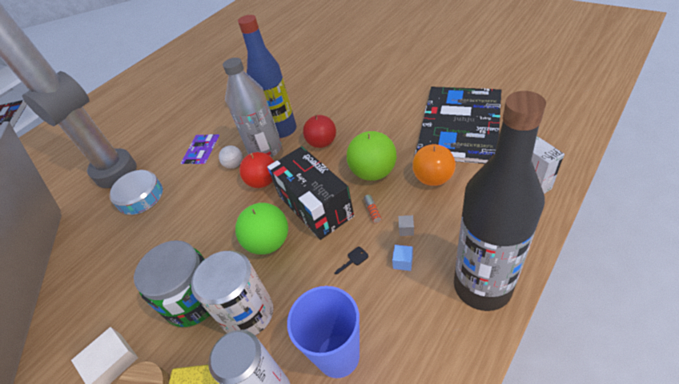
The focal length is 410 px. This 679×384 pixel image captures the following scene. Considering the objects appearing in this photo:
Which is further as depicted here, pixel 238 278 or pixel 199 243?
pixel 199 243

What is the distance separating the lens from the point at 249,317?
1.685 feet

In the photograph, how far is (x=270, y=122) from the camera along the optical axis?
72.1 centimetres

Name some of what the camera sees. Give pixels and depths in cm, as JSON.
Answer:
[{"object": "can", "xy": [232, 292], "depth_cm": 47.3}, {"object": "bottle", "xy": [267, 76], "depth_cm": 71.4}, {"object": "key", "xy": [354, 258], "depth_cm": 60.4}]

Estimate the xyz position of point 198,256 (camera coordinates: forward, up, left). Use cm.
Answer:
(54.7, -8.6, 18.9)

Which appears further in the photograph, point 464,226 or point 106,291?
point 106,291

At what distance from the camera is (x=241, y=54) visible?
3.496ft

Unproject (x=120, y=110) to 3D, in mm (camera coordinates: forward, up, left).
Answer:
(971, 193, 519)

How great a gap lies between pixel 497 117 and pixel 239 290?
21.62 inches

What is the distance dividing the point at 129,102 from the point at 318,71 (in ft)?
1.52

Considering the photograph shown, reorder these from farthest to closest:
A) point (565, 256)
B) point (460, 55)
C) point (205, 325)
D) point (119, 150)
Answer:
point (565, 256) > point (460, 55) > point (119, 150) > point (205, 325)

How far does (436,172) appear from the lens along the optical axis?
2.082 ft

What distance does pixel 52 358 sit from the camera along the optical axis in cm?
57.3

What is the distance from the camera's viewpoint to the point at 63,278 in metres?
0.66

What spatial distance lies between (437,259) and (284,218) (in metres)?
0.23

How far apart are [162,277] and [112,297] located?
16.9 centimetres

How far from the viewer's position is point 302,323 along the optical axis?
1.545 ft

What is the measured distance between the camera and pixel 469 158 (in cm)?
69.6
